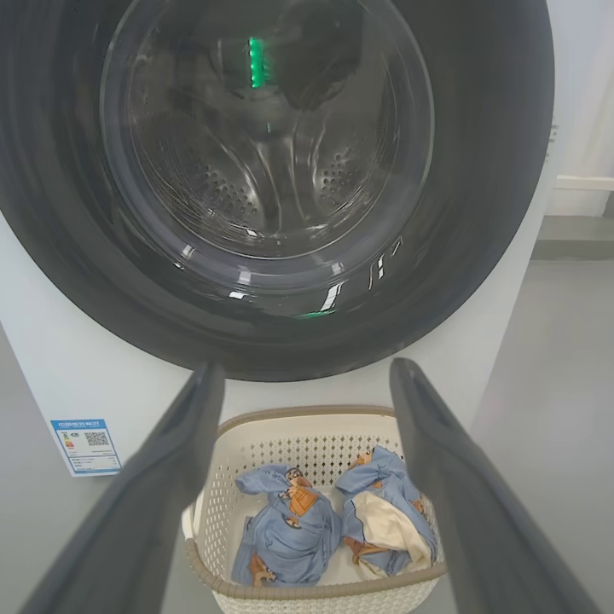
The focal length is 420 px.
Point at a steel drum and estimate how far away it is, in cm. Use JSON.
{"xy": [251, 188], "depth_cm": 44.6}
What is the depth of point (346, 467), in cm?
60.9
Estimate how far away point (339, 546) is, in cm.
54.0
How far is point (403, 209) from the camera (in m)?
0.43
